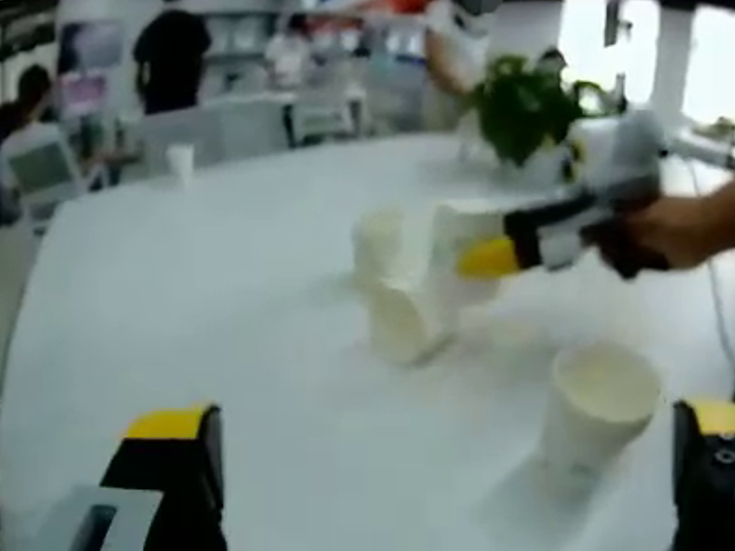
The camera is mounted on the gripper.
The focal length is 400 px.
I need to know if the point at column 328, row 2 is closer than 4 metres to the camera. No.
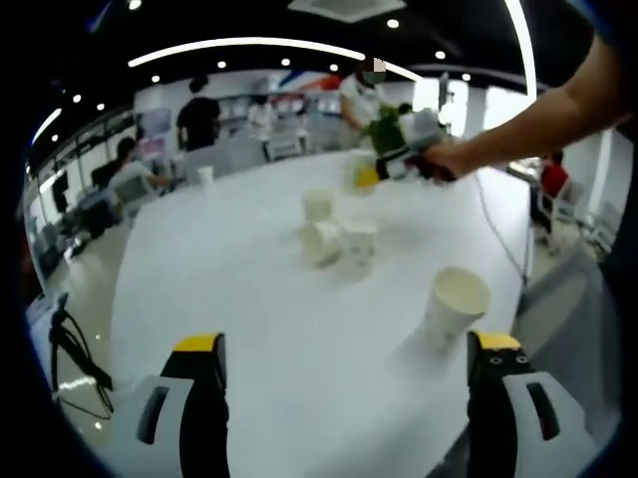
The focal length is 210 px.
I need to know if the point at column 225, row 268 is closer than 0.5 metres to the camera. Yes.
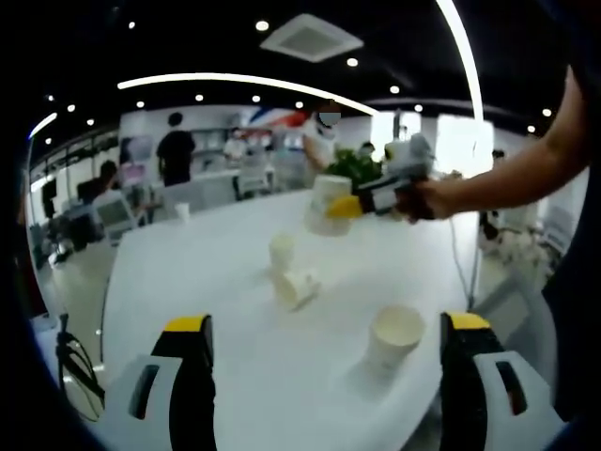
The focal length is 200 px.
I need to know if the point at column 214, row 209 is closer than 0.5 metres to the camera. No.
